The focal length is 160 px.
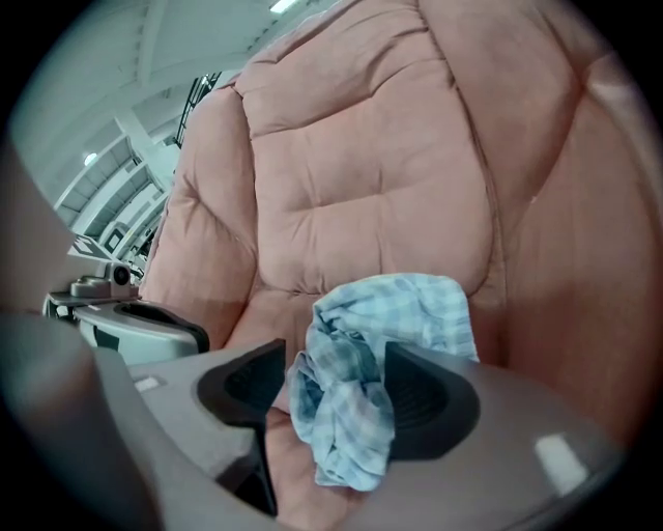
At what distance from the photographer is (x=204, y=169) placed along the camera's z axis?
0.700 ft

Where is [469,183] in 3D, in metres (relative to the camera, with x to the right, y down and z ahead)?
(0.130, -0.079, 0.110)

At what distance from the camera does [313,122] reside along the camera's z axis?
0.653 feet

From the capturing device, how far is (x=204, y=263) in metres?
0.215

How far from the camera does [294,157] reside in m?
0.215

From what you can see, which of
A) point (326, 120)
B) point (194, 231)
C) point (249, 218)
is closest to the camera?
point (326, 120)

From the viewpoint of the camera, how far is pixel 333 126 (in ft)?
0.598

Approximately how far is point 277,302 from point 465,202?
290mm

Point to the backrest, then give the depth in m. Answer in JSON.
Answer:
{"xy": [394, 175], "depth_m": 0.157}

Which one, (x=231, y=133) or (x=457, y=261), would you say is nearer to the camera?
(x=457, y=261)

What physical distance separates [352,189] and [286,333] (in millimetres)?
228

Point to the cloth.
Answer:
(366, 357)

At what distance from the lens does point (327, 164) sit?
7.85 inches

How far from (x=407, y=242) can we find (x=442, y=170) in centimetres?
8.2

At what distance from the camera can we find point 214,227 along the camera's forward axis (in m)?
0.240

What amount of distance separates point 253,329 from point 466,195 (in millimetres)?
330

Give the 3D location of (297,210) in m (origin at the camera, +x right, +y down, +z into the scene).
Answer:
(-0.057, -0.091, 0.242)

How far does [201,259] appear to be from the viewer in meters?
0.213
